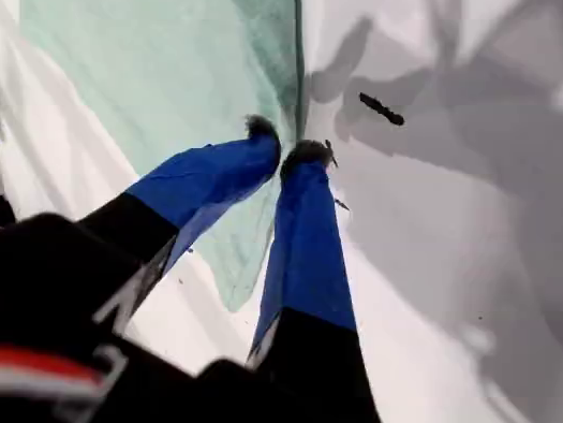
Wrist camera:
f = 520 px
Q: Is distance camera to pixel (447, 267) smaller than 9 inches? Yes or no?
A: Yes.
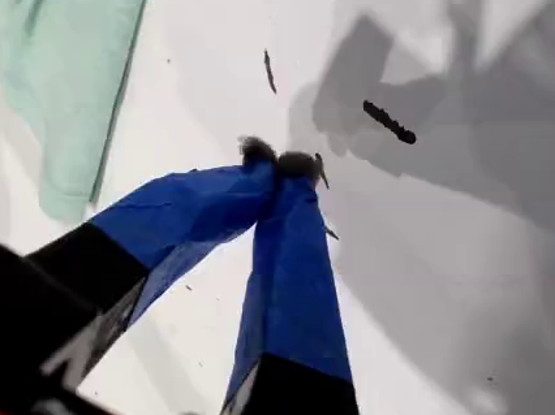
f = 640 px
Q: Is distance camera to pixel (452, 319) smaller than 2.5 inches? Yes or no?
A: No.
